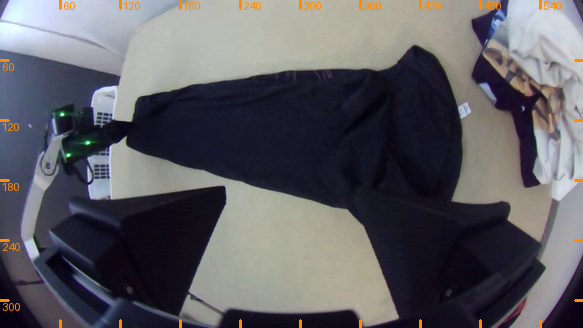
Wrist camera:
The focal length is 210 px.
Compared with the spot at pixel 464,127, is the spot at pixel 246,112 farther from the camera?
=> yes
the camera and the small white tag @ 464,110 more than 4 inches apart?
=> yes
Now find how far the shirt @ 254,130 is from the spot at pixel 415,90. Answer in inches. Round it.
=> 9
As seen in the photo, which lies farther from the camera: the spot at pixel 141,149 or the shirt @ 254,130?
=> spot at pixel 141,149
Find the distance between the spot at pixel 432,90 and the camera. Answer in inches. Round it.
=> 8
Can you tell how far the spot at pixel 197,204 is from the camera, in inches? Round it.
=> 3
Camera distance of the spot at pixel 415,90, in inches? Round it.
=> 9
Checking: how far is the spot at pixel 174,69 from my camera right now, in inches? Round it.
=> 16
